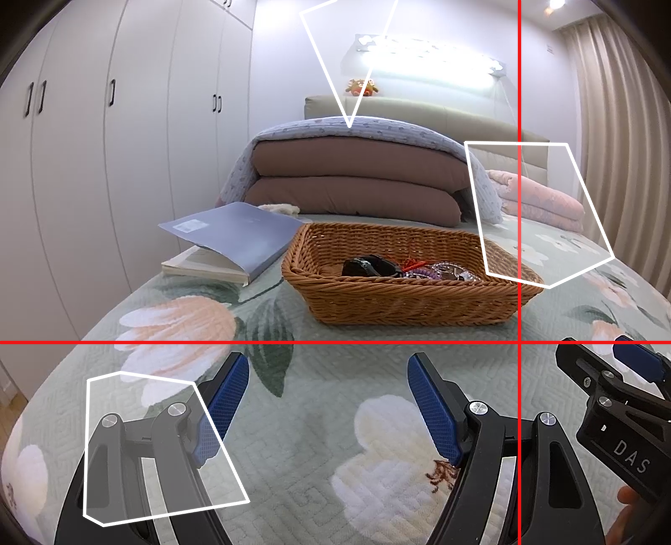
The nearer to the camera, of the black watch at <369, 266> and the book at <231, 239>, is the black watch.
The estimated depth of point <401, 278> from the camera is 21.1 centimetres.
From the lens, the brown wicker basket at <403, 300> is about 22.6 centimetres away.
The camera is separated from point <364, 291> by 20.4 centimetres.
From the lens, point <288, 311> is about 27.8 centimetres away.
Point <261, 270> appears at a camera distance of 35.7 centimetres.
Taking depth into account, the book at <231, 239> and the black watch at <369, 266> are 22.6 centimetres apart.
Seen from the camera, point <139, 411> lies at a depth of 14.6 centimetres.
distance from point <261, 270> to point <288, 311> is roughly 10.8 centimetres
